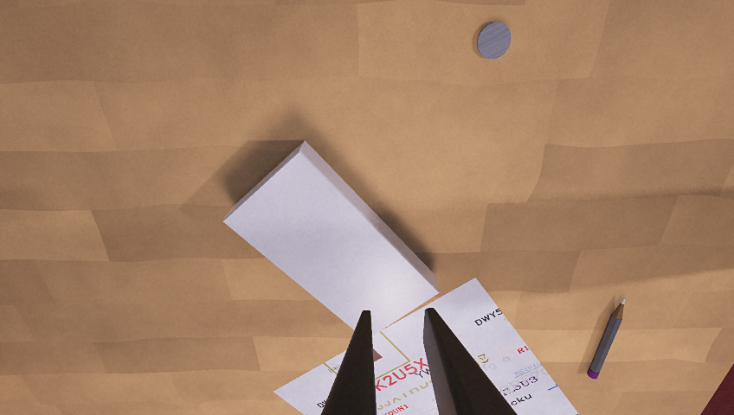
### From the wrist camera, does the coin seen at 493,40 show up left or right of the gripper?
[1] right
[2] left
1

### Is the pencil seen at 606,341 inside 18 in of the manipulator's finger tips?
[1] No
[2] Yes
2

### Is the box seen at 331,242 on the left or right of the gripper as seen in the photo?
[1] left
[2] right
1

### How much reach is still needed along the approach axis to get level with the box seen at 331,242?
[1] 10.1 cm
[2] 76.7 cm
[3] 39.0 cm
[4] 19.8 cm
1

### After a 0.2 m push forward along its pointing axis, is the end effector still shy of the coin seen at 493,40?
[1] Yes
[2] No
2

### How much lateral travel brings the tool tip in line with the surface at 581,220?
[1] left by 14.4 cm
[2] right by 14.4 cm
2

